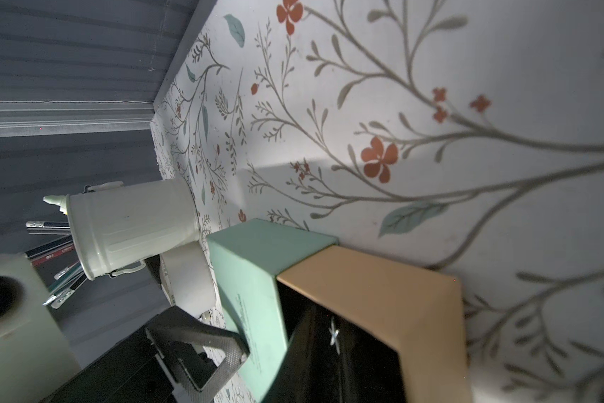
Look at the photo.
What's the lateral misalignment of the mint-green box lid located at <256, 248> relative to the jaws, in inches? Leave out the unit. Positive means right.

-1.5

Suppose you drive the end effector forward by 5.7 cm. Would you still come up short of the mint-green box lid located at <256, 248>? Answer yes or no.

no

